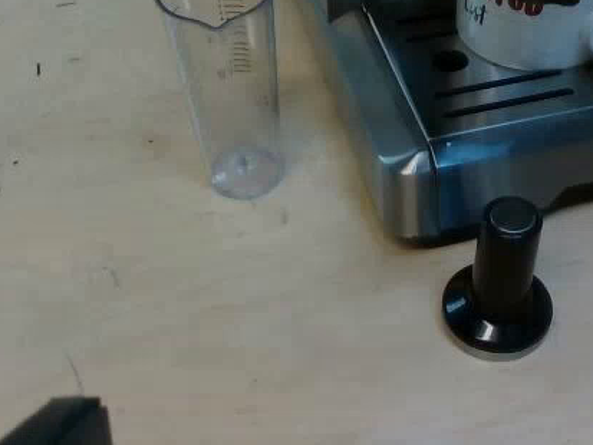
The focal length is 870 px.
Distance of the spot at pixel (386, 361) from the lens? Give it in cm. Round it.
38 centimetres
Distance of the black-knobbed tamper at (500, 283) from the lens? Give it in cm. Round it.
36 centimetres
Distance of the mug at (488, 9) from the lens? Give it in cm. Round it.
41 centimetres
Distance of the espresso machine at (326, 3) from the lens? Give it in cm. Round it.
47 centimetres
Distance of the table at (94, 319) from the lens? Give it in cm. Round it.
41 centimetres
